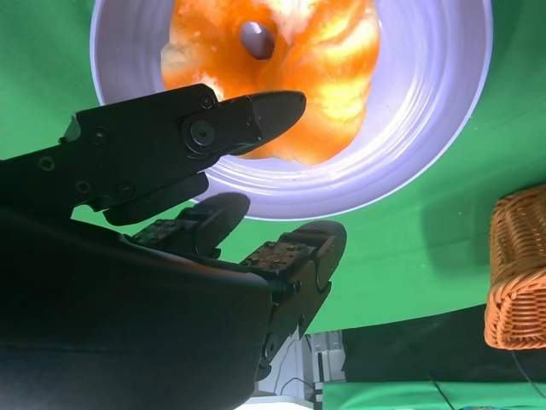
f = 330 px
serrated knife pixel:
Not in frame.
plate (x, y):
(416, 85)
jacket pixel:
Not found.
